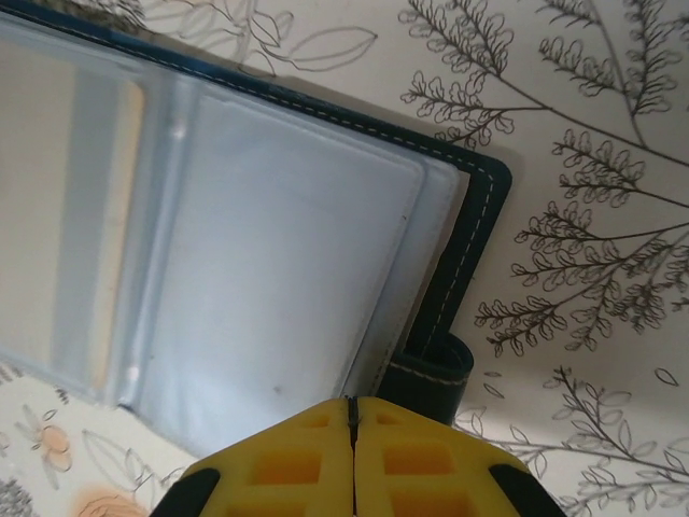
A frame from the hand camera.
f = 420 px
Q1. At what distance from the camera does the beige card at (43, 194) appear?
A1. 0.109 m

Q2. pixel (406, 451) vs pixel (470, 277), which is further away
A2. pixel (470, 277)

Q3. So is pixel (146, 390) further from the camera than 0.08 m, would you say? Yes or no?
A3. yes

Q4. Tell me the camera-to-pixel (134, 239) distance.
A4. 0.106 m

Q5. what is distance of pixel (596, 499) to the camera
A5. 0.104 m

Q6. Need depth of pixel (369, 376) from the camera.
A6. 0.095 m

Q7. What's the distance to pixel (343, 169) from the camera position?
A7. 0.091 m

